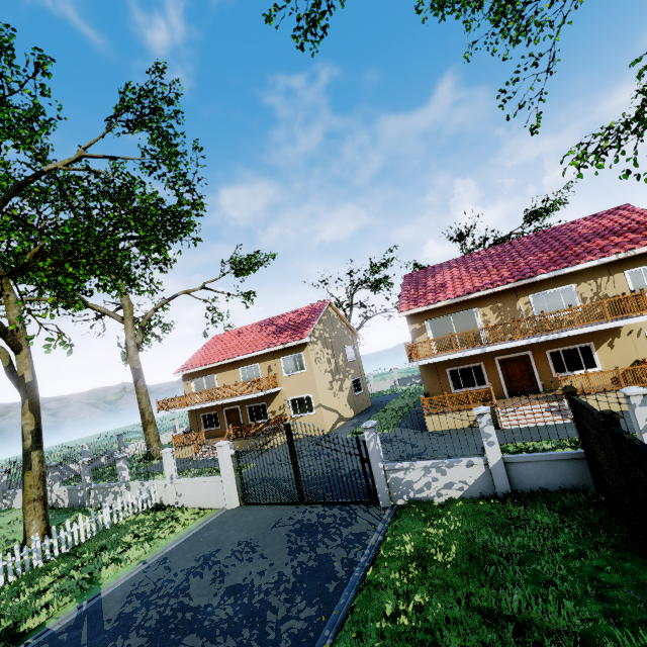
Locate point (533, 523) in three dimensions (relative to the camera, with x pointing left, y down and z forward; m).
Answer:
(-4.63, 4.40, 7.14)

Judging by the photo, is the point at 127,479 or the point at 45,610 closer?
the point at 45,610

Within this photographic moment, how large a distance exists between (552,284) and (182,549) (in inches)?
777

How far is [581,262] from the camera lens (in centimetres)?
1563

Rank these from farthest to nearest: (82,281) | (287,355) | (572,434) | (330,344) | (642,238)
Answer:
(330,344)
(287,355)
(82,281)
(642,238)
(572,434)

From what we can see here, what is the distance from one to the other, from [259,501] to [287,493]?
1422 mm

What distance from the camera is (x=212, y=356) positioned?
27.2 metres

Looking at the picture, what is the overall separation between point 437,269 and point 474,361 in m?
7.52

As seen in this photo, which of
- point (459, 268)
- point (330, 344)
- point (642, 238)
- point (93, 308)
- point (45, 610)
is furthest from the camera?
point (93, 308)

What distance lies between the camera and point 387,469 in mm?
10117

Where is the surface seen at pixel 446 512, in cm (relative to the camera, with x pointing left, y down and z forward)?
(-327, 502, 862)

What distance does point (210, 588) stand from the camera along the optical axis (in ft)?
25.5

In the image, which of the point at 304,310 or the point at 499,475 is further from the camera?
the point at 304,310

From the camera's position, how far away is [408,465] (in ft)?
32.3

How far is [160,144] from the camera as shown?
18844mm

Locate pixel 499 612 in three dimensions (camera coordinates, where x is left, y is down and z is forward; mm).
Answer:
(-2822, 4618, 5176)

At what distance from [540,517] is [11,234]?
47.2ft

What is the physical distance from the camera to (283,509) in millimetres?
11430

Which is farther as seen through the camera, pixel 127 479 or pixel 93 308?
pixel 93 308

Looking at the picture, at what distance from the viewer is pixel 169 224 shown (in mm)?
29703

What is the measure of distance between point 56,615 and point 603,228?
89.0ft

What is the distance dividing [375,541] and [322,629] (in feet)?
8.96

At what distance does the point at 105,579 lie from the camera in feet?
30.9
